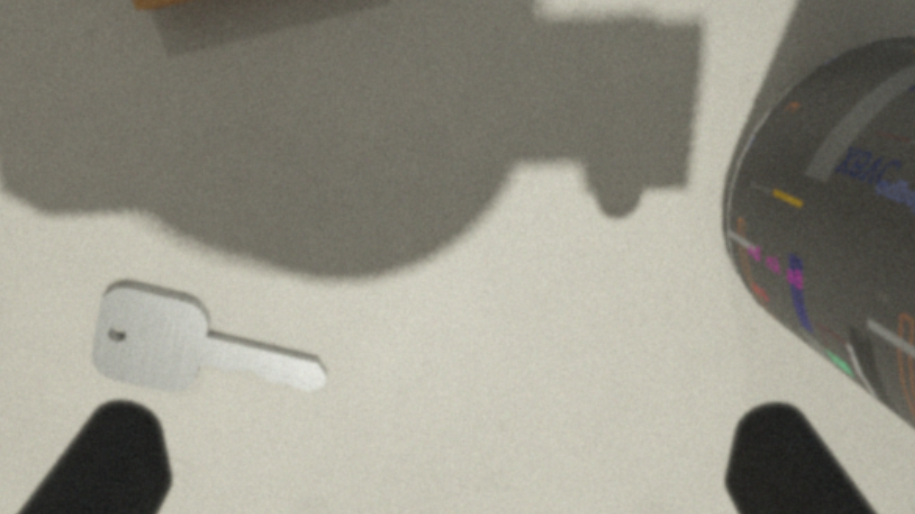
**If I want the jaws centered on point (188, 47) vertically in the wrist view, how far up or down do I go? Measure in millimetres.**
Just 44 mm up.

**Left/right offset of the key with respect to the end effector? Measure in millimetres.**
Roughly 63 mm to the left for the key.

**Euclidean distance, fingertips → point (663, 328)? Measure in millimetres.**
It's 98 mm.

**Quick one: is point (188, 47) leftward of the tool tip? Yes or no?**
Yes

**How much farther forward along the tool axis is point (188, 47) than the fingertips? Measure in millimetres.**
I'd say 73 mm.

